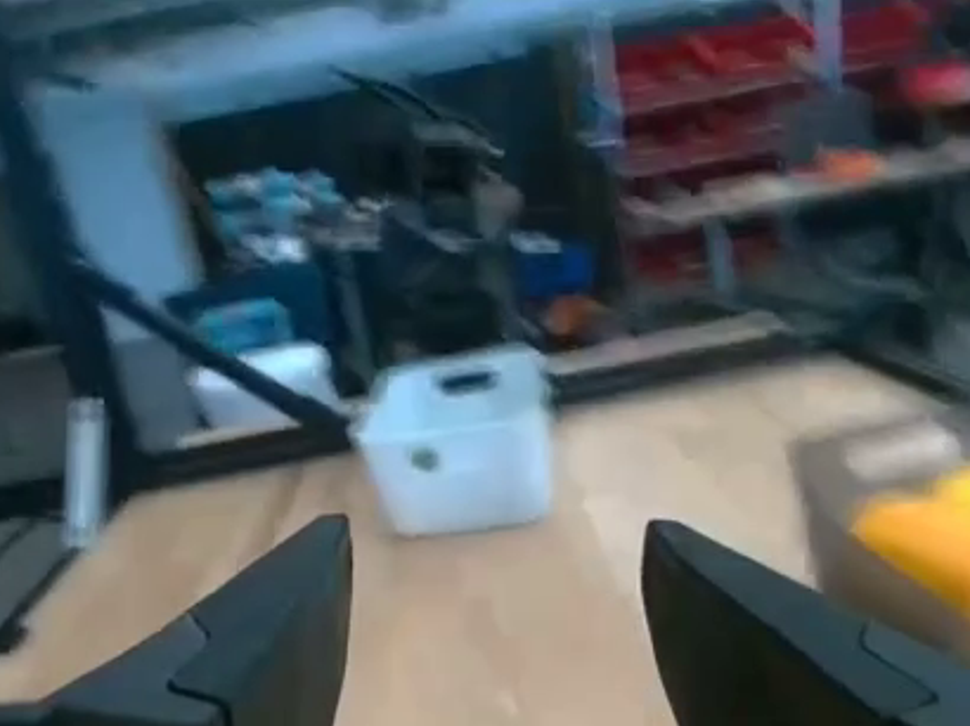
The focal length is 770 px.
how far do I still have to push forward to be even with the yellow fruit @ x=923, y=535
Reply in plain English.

Measured along the approach axis, the fingertips are short of the yellow fruit @ x=923, y=535 by 20.2 cm.

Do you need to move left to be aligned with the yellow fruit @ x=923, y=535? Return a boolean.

false

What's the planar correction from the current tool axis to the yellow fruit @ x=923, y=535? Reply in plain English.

In gripper coordinates, pointing the fingers straight at the yellow fruit @ x=923, y=535 calls for a shift of 20.9 cm right and 11.1 cm down.

